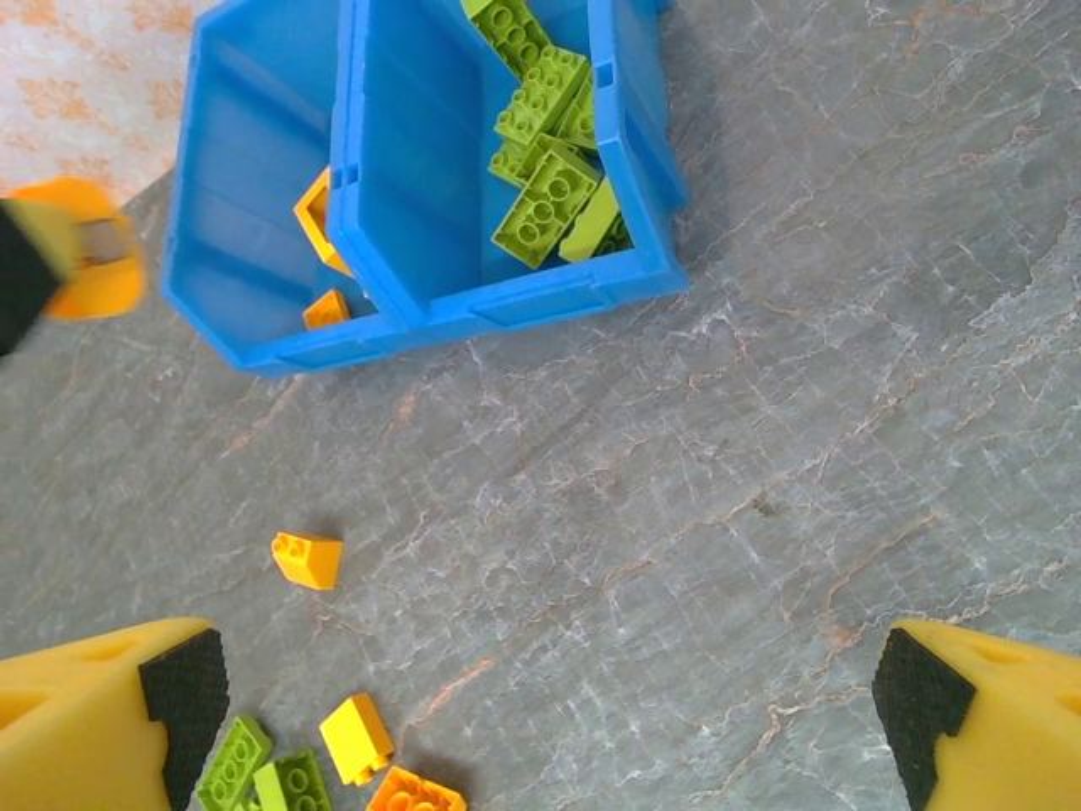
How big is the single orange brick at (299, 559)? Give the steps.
True size ≈ 4.3 cm
Endpoints: (272, 555), (339, 566)
Apparent size = √((339 - 272)² + (566 - 555)²) = 68 px
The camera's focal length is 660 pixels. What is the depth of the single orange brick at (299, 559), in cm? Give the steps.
Distance = focal length × true size / apparent size = 660 × 4.3 / 68 = 41.7 cm
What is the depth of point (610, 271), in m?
0.32
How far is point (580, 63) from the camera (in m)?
0.39
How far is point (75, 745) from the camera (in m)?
0.07
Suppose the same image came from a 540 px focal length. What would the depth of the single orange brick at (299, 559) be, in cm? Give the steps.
Distance = focal length × true size / apparent size = 540 × 4.3 / 68 = 34.1 cm
